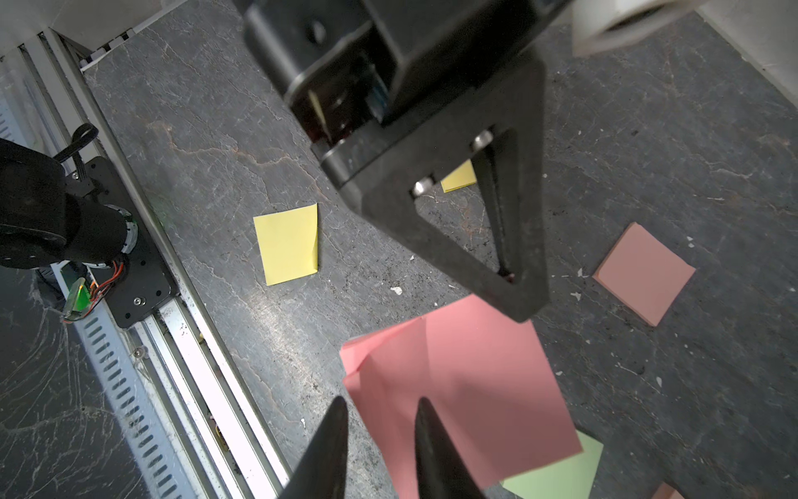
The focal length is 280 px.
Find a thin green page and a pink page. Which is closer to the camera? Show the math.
Thin green page: pixel (561, 480), depth ≈ 27.5 cm
Pink page: pixel (466, 359), depth ≈ 11.0 cm
Compare the depths: 11.0 < 27.5
Answer: pink page
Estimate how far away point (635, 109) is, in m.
0.344
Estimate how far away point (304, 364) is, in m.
0.308
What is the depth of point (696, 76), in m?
0.348
